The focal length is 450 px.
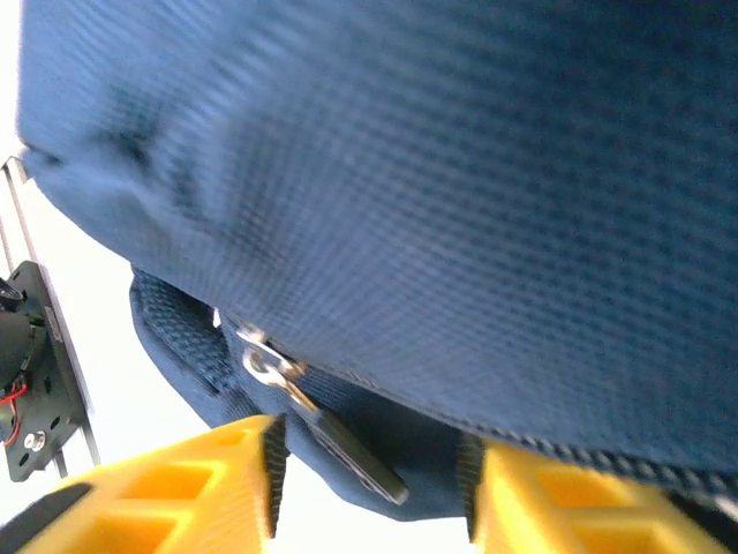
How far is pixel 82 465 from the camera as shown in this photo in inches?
11.76

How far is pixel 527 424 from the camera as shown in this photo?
6.8cm

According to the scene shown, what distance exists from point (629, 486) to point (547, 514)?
0.050ft

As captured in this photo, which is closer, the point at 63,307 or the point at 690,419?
the point at 690,419

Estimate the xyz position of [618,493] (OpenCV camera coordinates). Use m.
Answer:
(0.036, 0.031, 0.063)

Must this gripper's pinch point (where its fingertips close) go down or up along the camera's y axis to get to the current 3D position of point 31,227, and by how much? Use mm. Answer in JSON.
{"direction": "up", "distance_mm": 82}

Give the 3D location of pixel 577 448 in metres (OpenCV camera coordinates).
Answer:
(0.031, 0.025, 0.065)

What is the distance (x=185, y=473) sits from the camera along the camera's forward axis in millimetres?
72

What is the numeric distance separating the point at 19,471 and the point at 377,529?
0.949 feet

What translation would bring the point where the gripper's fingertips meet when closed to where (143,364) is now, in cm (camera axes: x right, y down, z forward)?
(-14.9, 2.5, 20.5)

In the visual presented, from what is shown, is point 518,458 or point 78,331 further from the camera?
point 78,331

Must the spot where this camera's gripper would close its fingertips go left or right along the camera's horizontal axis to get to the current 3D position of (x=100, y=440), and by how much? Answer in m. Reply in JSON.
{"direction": "left", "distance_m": 0.175}

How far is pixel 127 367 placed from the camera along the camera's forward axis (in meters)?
0.305

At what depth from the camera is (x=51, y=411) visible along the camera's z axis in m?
0.326

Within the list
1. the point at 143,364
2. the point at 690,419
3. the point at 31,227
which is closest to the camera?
the point at 690,419

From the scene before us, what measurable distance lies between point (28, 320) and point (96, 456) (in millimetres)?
143

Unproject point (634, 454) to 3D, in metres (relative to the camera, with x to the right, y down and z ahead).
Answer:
(0.036, 0.024, 0.060)

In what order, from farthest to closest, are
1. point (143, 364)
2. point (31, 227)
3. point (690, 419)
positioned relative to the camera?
point (31, 227) → point (143, 364) → point (690, 419)

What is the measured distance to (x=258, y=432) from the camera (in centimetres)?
8.1

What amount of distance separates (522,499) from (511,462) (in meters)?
0.010

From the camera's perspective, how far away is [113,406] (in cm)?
29.9

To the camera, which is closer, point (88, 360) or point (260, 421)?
point (260, 421)

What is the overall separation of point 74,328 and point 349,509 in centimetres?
27.9

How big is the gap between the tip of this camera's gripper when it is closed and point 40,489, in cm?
34.3

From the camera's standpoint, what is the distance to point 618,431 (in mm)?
60

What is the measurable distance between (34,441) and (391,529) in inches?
11.25

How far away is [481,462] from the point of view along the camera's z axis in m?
0.077
